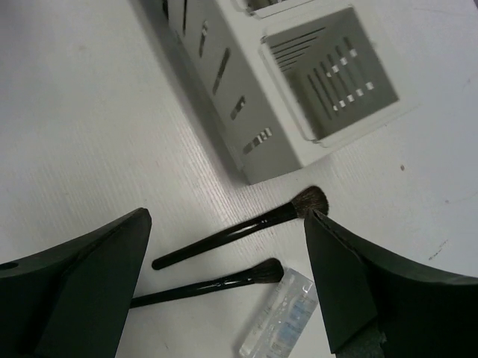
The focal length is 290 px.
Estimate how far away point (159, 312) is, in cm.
27.9
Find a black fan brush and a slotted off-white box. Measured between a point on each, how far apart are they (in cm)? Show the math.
Black fan brush: at (311, 198), depth ≈ 31.1 cm
Slotted off-white box: at (301, 76), depth ≈ 29.2 cm
Gap across the image ≈ 12.4 cm
Depth gap = 31.1 - 29.2 = 1.9 cm
Distance = sqrt(gap across the image^2 + depth gap^2) = sqrt(12.4^2 + 1.9^2) = 12.5 cm
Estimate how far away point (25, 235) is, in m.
0.262
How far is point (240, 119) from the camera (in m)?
0.242
